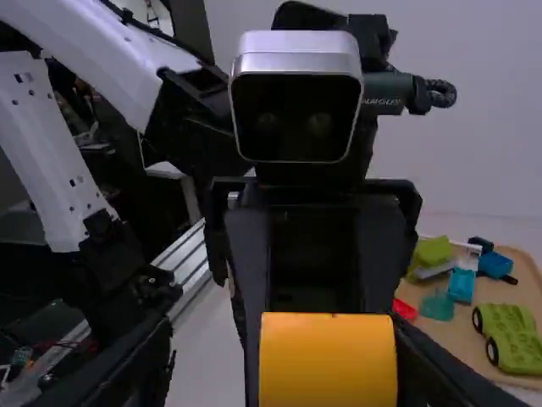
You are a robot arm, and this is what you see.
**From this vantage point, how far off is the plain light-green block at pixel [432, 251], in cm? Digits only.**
48.8

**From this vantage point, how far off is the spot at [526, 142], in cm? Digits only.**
58.7

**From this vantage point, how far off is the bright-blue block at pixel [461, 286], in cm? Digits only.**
46.7

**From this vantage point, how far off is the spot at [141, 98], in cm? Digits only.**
22.7

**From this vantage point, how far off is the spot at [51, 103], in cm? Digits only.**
32.7

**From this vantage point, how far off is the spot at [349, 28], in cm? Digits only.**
11.5

